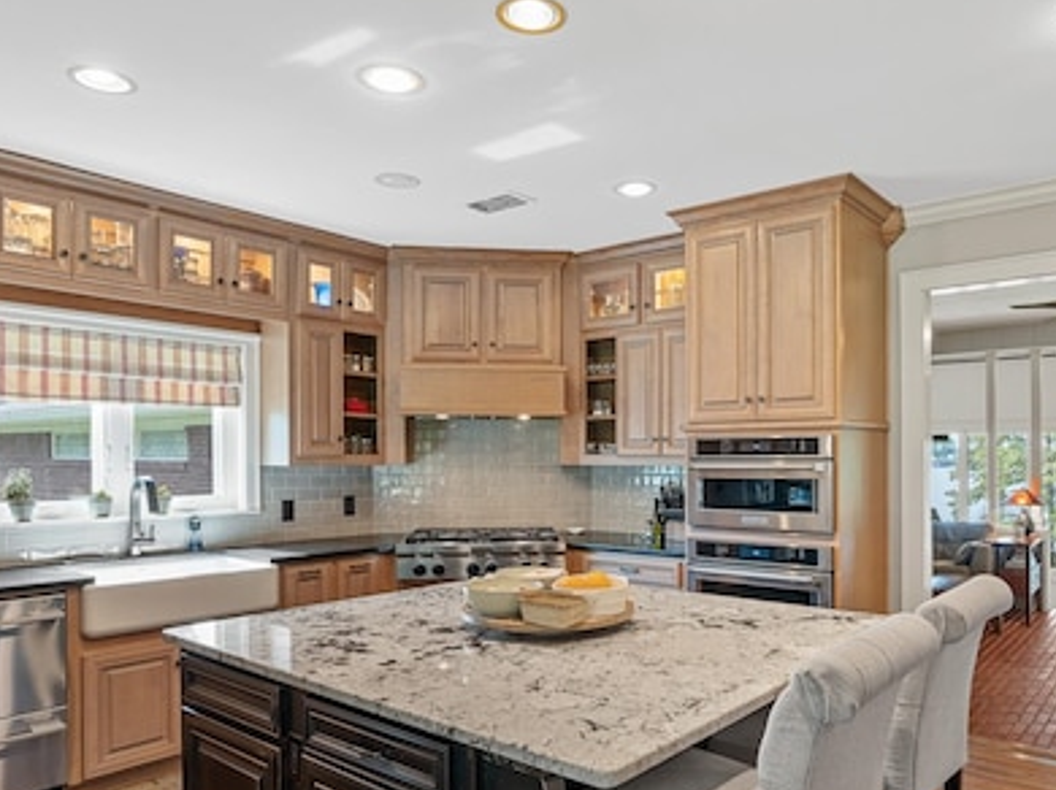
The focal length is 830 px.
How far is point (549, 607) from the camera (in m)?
2.111
